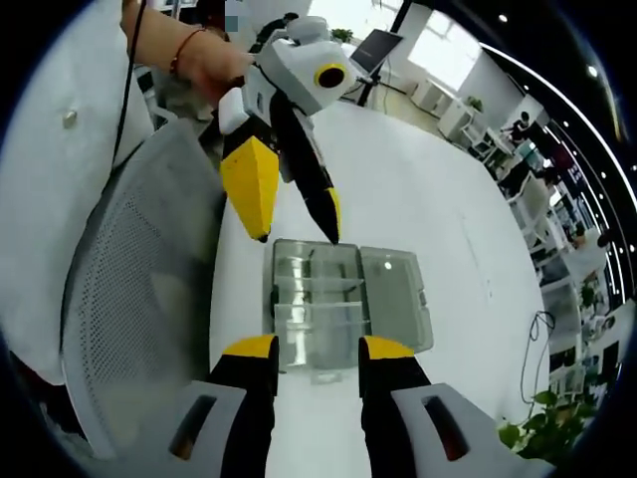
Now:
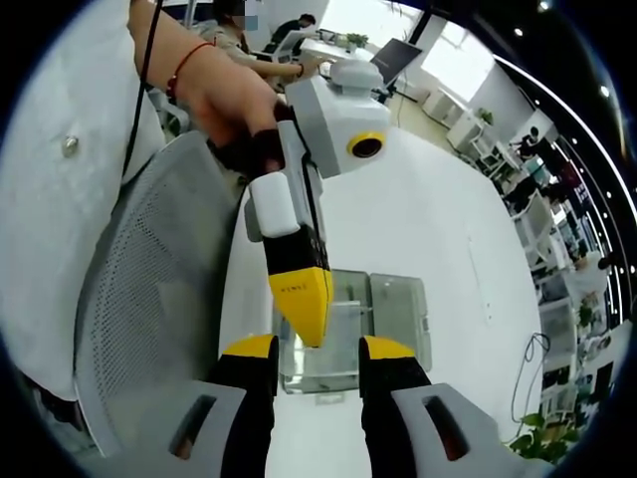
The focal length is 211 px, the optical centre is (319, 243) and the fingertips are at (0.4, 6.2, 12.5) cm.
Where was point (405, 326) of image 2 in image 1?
[401, 301]
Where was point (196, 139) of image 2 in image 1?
[184, 126]
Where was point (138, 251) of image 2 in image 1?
[128, 230]
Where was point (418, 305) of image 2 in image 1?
[414, 279]
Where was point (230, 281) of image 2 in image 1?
[219, 268]
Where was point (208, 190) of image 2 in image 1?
[196, 177]
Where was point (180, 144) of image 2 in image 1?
[169, 130]
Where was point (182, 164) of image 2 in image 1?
[170, 149]
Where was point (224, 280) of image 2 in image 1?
[213, 267]
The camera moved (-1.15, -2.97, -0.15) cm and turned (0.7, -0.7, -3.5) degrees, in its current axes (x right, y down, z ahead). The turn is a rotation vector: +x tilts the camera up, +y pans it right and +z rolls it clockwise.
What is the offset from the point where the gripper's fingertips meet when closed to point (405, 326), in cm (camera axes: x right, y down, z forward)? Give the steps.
In image 1: (401, 301)
Lens distortion: too large to triangulate
Depth by eye ≈ 29.7 cm
Right of the camera ≈ 13.7 cm
Down from the camera ≈ 13.1 cm
Offset = (right, down, depth) - fingertips = (13.7, 13.1, 29.7) - (0.4, 6.2, 12.5) = (13.3, 6.9, 17.2) cm
Is that point where the fingertips would close? no
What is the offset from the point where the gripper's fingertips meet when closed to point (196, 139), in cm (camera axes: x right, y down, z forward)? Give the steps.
In image 1: (184, 126)
Lens distortion: too large to triangulate
Depth by eye ≈ 21.1 cm
Right of the camera ≈ -15.6 cm
Down from the camera ≈ -13.2 cm
Offset = (right, down, depth) - fingertips = (-15.6, -13.2, 21.1) - (0.4, 6.2, 12.5) = (-16.0, -19.4, 8.6) cm
Is that point where the fingertips would close? no
